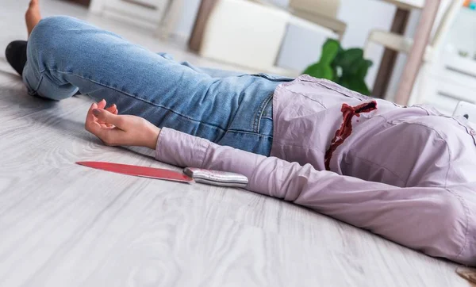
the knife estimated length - 0.29 metres.
